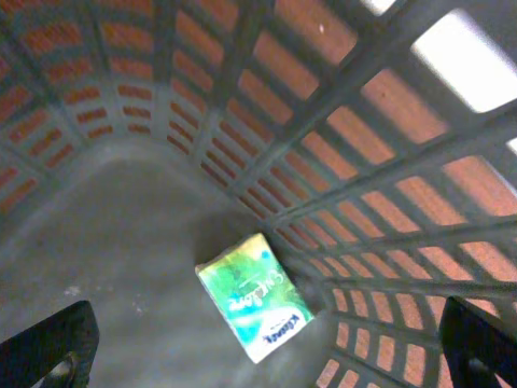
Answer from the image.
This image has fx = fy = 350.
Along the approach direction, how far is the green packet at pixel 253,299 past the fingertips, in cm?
11.4 centimetres
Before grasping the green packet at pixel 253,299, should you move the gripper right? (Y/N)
N
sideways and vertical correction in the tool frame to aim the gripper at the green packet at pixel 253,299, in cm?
left: 1.2 centimetres and down: 9.9 centimetres
